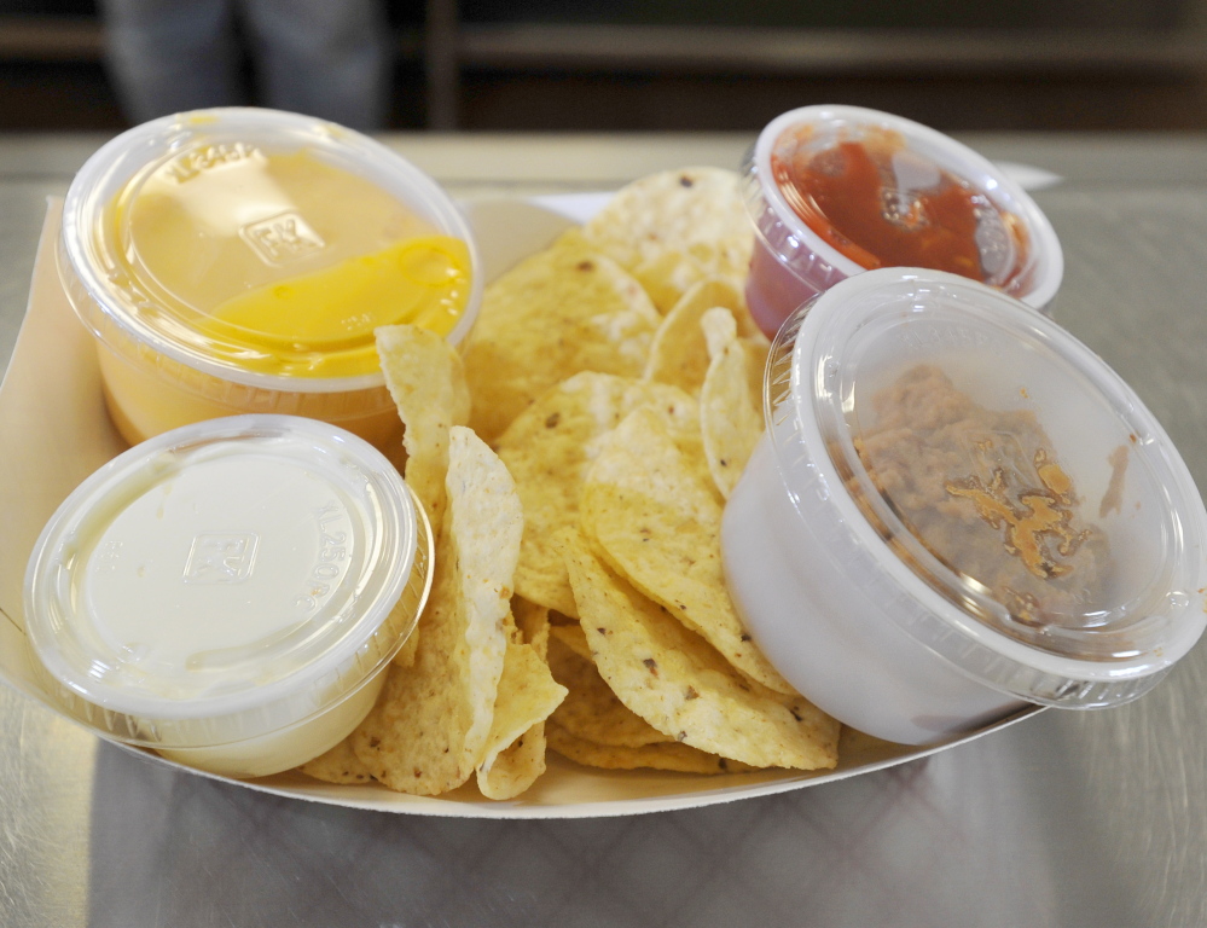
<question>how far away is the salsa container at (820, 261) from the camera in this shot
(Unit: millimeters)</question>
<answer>331</answer>
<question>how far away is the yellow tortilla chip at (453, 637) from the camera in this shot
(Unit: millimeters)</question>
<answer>289</answer>
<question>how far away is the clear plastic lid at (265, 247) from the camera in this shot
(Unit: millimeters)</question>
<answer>327</answer>
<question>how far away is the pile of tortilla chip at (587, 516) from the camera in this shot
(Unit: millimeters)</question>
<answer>313</answer>
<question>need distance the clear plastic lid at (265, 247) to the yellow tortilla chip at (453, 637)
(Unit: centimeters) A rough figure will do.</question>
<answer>10</answer>
